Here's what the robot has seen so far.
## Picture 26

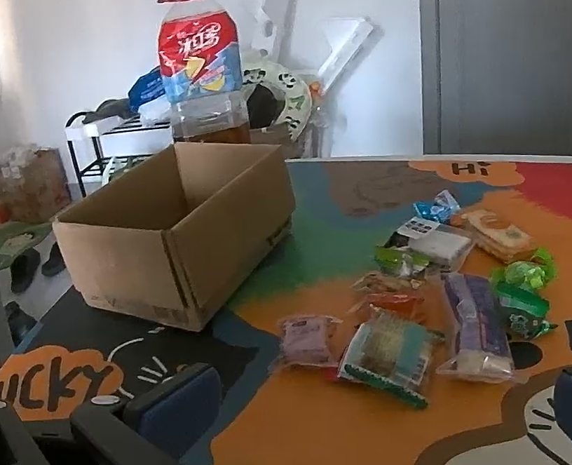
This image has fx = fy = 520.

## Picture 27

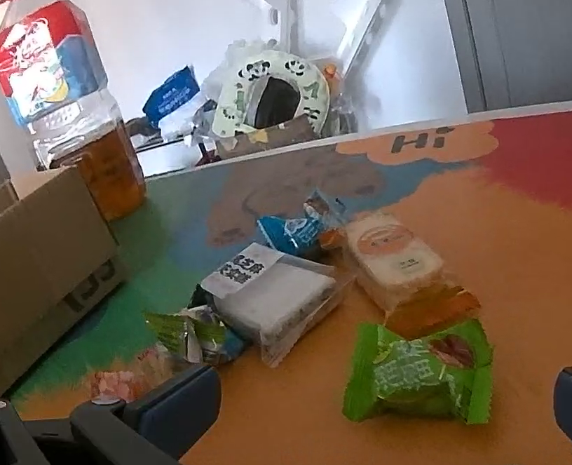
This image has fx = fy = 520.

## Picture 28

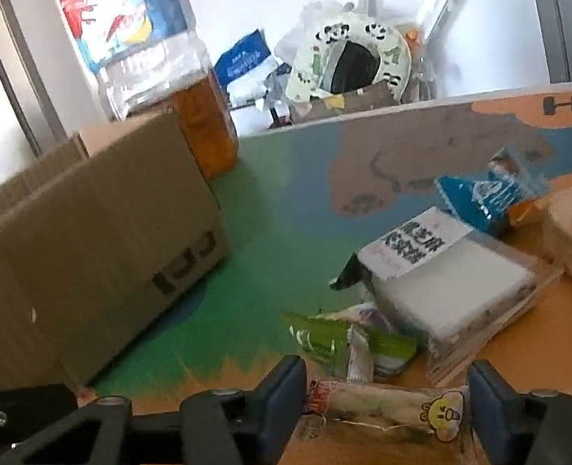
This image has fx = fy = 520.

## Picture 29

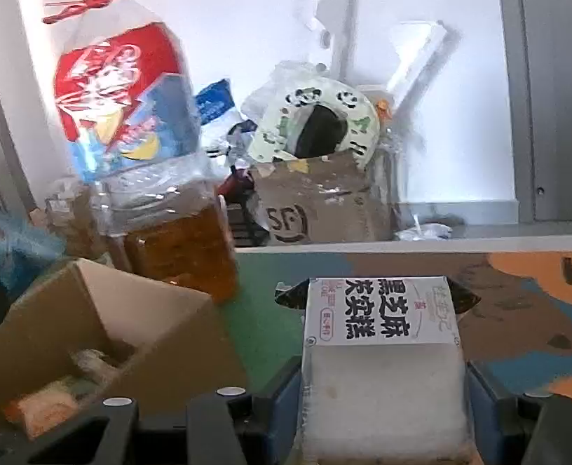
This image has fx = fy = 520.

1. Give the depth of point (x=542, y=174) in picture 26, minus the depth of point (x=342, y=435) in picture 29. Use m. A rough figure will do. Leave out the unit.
0.5
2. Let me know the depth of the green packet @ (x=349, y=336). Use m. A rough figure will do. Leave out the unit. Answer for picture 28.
0.2
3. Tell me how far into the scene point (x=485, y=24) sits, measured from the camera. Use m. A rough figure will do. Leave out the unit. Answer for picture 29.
1.6
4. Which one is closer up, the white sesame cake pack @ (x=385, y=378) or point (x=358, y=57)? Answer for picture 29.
white sesame cake pack @ (x=385, y=378)
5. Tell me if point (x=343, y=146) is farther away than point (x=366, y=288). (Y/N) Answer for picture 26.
Y
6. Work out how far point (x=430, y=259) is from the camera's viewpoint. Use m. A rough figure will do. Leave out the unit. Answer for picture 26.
0.5
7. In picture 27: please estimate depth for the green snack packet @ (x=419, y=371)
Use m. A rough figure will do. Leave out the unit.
0.2
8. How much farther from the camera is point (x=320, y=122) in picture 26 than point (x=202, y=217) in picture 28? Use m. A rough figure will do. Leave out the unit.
1.9
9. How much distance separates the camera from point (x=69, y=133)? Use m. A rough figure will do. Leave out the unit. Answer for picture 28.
2.8
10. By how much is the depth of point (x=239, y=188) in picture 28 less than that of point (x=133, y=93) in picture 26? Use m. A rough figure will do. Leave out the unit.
1.8
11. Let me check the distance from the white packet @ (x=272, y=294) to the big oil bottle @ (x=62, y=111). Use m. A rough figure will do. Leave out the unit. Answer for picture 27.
0.4
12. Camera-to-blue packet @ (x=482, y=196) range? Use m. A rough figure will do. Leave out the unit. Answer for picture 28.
0.2
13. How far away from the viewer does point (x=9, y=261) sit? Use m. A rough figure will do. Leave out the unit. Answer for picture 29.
0.2
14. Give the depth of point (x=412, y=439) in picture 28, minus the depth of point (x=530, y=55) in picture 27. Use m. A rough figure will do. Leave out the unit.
-1.5
